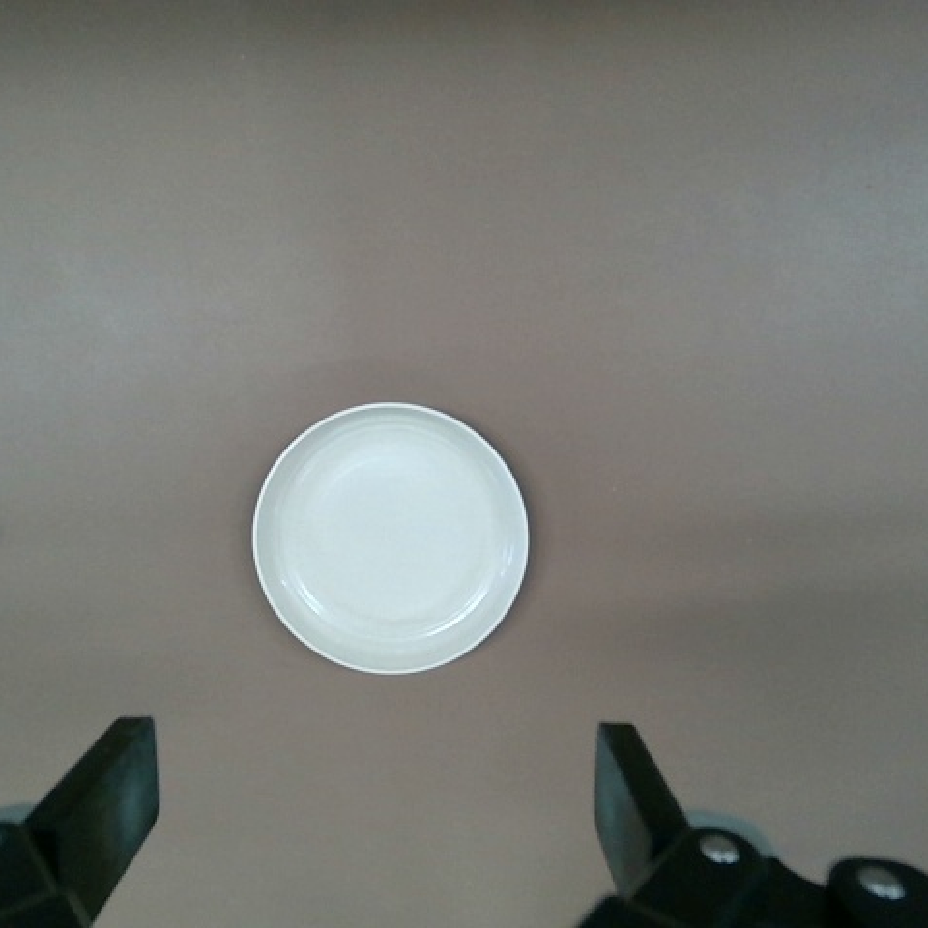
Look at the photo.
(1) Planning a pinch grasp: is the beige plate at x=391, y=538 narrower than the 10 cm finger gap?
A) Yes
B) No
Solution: B
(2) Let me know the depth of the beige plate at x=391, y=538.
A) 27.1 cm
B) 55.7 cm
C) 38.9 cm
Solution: B
